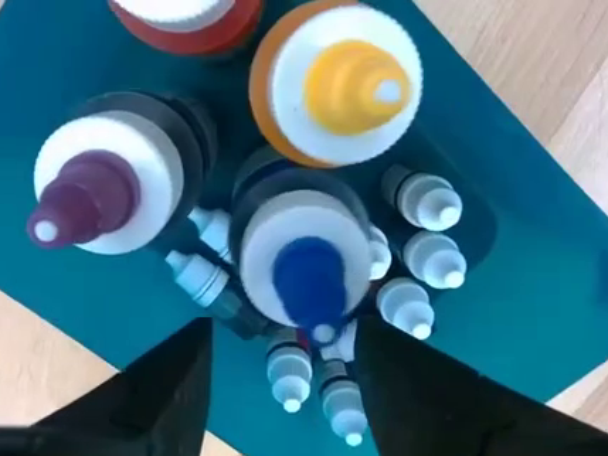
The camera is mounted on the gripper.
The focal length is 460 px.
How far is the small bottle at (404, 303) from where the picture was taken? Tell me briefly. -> About 15.6 centimeters from the camera.
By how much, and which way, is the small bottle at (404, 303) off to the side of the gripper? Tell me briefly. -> Close to 4.4 centimeters right.
